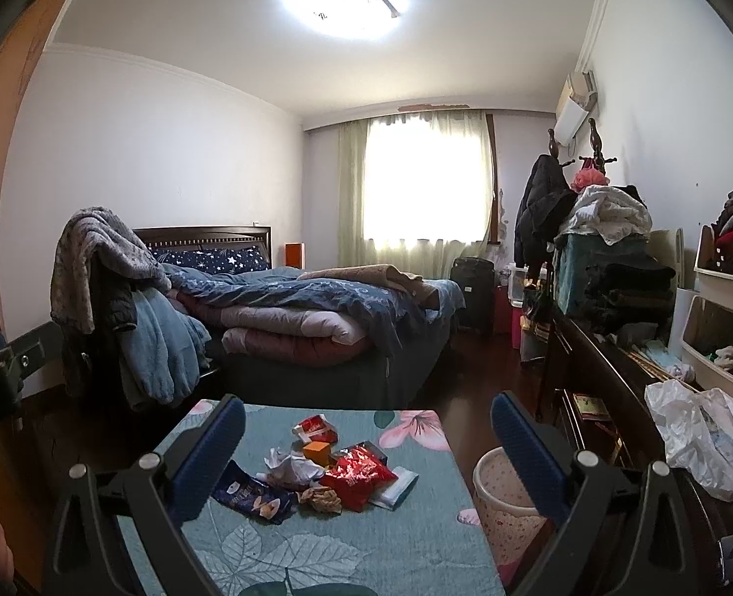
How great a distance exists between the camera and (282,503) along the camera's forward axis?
1.143 feet

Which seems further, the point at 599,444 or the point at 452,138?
the point at 452,138

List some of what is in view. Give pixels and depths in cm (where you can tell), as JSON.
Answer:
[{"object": "pink-patterned waste bin", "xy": [505, 499]}, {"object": "red wrapper", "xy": [357, 476], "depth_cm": 39.2}, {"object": "white plastic bag", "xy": [704, 440]}, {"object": "dark dresser", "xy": [617, 375], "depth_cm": 49.8}]

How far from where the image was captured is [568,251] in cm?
102.7

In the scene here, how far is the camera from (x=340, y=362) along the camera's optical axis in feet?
2.885

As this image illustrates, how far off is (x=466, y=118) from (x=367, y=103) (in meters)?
1.203

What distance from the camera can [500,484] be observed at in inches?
24.13

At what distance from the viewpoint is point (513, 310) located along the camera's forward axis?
2.512 metres

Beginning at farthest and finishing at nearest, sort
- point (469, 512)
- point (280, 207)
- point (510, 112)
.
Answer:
1. point (280, 207)
2. point (510, 112)
3. point (469, 512)

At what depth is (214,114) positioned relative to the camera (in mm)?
2333

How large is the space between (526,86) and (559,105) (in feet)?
1.300

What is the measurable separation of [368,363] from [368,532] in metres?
0.590

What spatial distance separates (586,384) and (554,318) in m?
0.470

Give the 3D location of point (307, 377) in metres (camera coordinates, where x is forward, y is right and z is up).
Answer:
(0.910, -0.184, -0.248)

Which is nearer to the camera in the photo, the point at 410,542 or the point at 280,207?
the point at 410,542

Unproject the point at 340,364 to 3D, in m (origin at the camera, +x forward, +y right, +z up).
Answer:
(0.889, -0.079, -0.197)

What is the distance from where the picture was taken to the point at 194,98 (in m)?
2.064

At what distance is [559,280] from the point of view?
4.006 feet
